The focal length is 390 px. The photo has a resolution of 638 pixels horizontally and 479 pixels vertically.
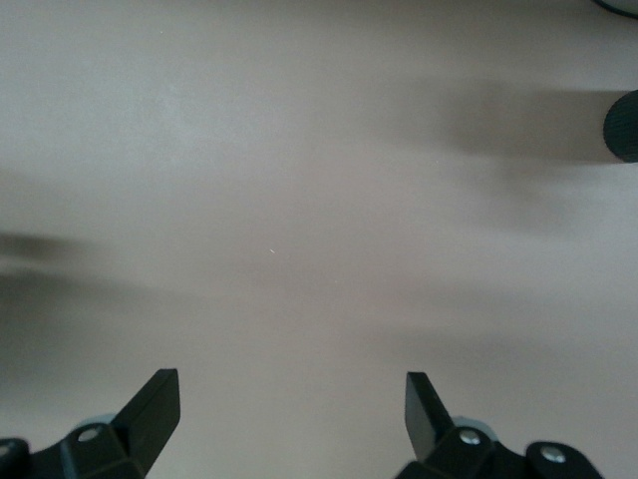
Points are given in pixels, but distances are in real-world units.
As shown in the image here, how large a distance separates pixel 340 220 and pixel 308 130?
13.2 centimetres

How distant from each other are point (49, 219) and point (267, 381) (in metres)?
0.404

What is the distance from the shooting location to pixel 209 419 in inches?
23.52

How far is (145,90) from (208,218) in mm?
197

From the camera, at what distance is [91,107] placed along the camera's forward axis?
21.23 inches

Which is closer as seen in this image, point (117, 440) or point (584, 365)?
point (117, 440)

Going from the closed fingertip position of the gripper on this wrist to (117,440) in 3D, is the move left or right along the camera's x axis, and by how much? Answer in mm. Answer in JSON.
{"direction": "left", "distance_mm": 48}

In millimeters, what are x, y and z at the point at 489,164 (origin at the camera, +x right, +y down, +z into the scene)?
(234, -107, 533)

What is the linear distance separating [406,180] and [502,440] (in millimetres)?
423

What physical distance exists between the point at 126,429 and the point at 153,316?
0.508m

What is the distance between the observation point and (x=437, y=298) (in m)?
0.560

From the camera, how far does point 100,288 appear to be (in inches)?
22.62

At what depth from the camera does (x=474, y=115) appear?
1.721ft

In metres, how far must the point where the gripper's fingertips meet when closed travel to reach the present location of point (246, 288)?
0.416

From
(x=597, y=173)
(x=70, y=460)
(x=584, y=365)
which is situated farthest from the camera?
(x=584, y=365)

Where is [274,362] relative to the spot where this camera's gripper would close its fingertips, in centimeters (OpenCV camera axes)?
(-6.0, 12.4, 41.7)

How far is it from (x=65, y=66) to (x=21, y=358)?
444mm

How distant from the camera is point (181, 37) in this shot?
20.60 inches

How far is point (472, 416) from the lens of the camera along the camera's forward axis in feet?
1.907

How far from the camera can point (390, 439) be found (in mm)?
591

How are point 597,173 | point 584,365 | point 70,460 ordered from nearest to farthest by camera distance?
1. point 70,460
2. point 597,173
3. point 584,365

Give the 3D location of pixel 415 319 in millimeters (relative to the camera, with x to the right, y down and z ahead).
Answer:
(137, 115, 565)

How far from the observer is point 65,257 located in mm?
570

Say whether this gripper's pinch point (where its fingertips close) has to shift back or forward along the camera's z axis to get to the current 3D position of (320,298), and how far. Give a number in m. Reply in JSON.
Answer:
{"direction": "forward", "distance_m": 0.402}

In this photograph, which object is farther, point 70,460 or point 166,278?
point 166,278

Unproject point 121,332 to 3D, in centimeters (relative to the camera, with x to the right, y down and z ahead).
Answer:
(-30.5, 13.9, 58.3)

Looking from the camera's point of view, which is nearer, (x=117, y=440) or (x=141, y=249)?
(x=117, y=440)
